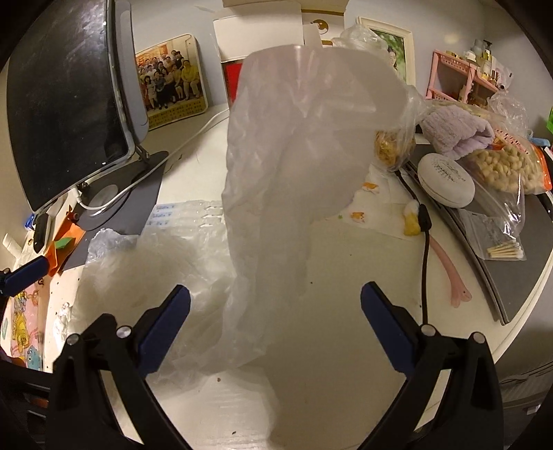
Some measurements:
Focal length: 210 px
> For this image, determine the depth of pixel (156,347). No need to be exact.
roughly 7 cm
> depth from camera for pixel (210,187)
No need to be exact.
roughly 23 cm
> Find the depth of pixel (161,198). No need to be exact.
roughly 23 cm
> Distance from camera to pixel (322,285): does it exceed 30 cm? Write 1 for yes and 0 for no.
0
